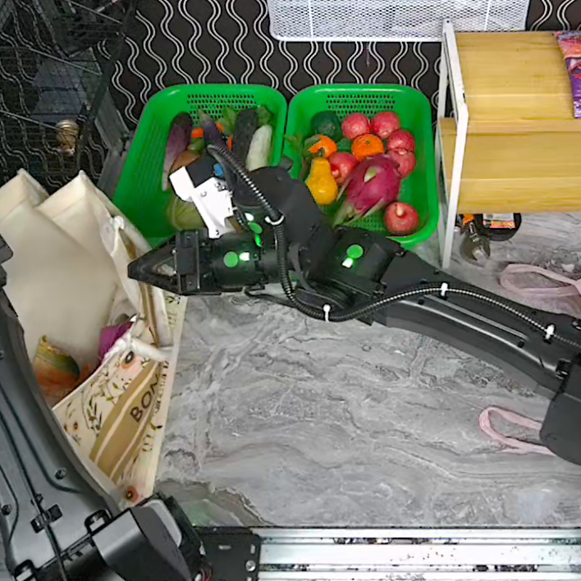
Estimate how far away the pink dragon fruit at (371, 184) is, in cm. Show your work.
Endpoints: (348, 207), (394, 160)
True size: about 11.4 cm
Size in pixels = sqrt((394 - 348)^2 + (207 - 160)^2) = 66 px
Focal length: about 610 px
Distance = focal length * true size / size in pixels = 610 * 11.4 / 66 = 105.4 cm
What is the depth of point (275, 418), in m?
0.88
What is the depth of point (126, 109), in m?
1.23
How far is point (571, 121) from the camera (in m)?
0.79
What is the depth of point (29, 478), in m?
0.39
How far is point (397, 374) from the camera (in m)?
0.92
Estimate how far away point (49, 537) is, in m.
0.38
